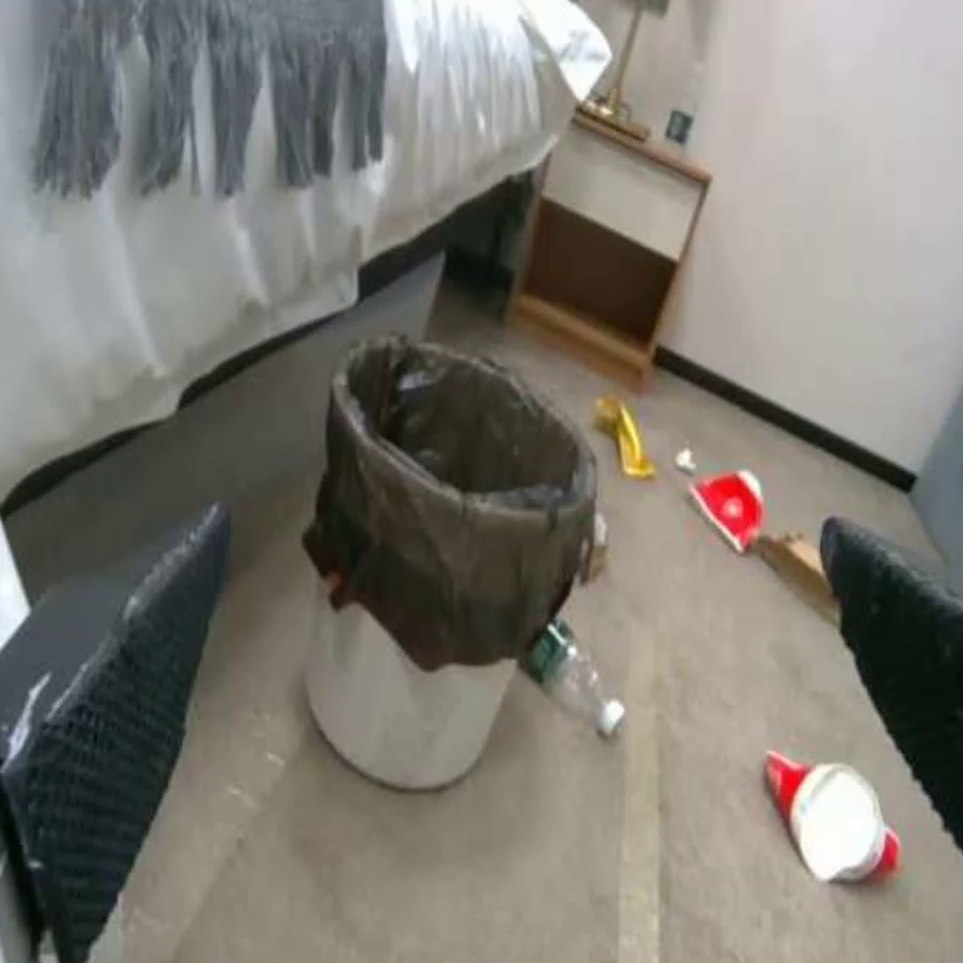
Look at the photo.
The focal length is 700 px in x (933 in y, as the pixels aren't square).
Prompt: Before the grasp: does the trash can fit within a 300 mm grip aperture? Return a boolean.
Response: true

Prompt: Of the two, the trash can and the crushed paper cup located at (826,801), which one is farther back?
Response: The crushed paper cup is further.

